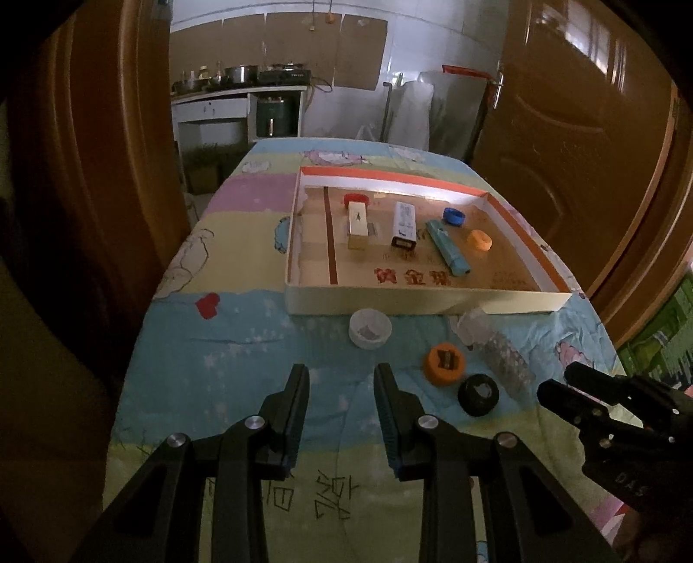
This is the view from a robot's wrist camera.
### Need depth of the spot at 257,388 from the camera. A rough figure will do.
15 centimeters

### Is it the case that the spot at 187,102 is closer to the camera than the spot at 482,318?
no

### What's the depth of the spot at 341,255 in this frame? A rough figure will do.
25 centimeters

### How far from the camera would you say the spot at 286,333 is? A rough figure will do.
18 centimeters

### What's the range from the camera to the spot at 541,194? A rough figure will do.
60 centimeters

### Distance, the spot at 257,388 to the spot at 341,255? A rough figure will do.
14 centimeters

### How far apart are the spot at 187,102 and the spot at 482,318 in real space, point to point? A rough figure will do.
185 centimeters

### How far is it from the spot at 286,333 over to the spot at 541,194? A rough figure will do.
86 centimeters

